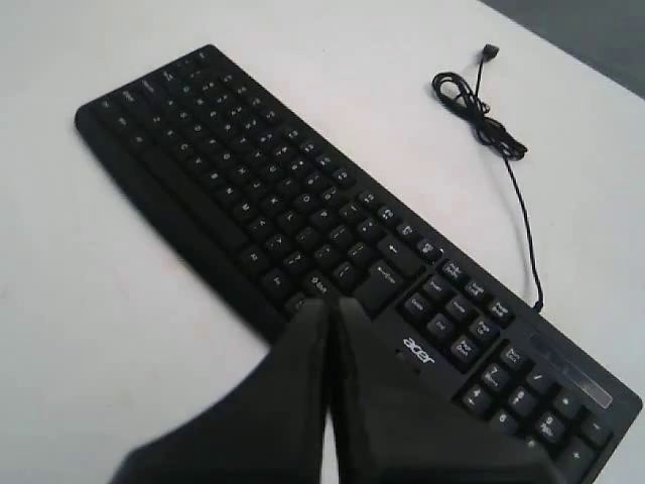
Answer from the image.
side shift to align with the keyboard located at <280, 222> (centimetres): left 2.8
jaw tips to the keyboard located at <280, 222> forward along the gripper's axis (centimetres): 22.9
